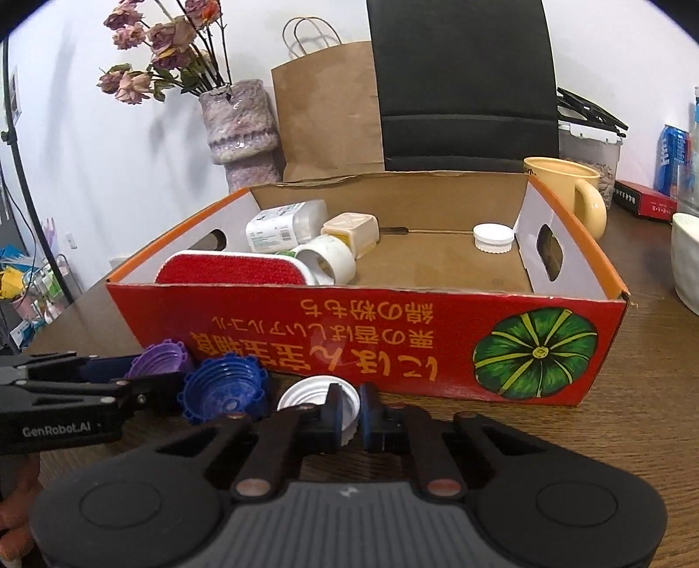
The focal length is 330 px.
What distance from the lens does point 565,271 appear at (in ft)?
0.552

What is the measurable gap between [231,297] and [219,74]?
1.764 ft

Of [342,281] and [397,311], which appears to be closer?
[397,311]

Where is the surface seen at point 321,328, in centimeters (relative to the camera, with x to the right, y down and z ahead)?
(-1.4, 0.6, 15.3)

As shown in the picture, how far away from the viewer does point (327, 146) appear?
49.2cm

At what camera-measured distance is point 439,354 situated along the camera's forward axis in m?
0.143

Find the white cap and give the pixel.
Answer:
(317, 395)

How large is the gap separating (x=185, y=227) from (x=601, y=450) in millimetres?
365

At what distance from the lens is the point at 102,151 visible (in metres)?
0.740

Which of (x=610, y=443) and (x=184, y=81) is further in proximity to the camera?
(x=184, y=81)

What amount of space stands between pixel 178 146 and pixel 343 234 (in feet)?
2.204

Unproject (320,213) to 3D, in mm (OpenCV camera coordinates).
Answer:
(-33, -110, 339)

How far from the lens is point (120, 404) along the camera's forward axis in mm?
124

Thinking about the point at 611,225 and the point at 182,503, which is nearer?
the point at 182,503

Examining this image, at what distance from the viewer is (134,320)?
0.693 feet

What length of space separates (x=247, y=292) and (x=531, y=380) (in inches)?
5.70

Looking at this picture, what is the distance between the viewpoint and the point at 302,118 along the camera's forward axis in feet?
1.601

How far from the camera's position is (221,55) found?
46.8 cm
